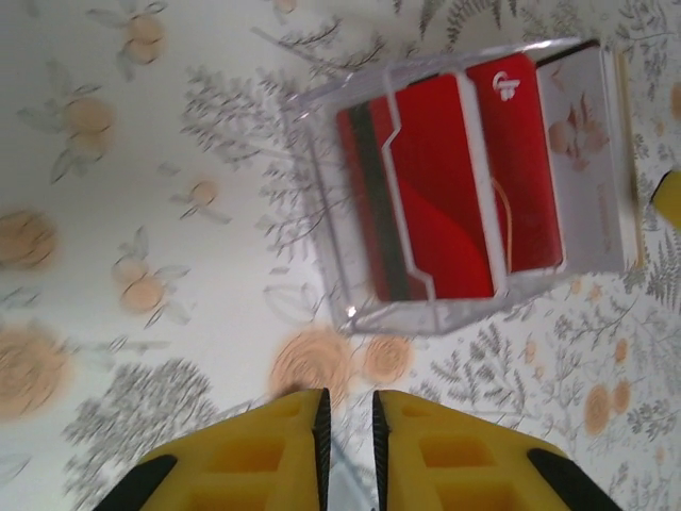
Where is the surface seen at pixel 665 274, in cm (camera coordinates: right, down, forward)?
(30.2, 1.7, 38.6)

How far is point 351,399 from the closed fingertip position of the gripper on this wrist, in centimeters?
10.4

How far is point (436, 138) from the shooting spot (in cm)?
15.6

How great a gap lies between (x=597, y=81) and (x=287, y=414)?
163 mm

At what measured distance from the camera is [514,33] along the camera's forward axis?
254 millimetres

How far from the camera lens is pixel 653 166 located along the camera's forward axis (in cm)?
36.9

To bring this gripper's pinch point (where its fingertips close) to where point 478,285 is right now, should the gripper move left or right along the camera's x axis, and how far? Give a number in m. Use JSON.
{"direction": "right", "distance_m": 0.051}

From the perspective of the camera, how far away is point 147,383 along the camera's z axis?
14.5 cm

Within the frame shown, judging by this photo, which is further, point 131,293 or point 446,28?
point 446,28

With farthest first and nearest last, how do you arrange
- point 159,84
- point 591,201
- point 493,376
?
1. point 493,376
2. point 591,201
3. point 159,84

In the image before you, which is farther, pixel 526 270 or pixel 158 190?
pixel 526 270

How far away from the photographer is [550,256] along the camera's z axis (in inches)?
6.87

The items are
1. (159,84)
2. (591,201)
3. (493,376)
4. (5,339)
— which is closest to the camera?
(5,339)

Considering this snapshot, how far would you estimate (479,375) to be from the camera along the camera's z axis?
242mm

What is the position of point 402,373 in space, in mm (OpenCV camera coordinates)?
(30, 59, 210)

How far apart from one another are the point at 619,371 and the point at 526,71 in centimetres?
29.0

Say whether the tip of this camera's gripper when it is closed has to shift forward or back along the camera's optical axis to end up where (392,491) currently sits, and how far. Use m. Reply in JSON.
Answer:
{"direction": "back", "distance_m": 0.030}

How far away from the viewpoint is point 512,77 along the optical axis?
0.535ft

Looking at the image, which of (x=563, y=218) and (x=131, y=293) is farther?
(x=563, y=218)

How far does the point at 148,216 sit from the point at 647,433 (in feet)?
1.462

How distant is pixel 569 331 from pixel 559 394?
45mm

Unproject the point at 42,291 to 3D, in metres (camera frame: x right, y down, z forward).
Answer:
(-0.094, 0.011, 0.128)

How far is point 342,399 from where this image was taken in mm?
190

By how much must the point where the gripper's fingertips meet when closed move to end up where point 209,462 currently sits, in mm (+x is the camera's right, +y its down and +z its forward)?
(-22, -3, -32)

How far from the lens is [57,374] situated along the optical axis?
0.130 m

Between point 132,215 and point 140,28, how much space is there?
6.5 cm

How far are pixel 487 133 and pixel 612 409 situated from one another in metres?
0.288
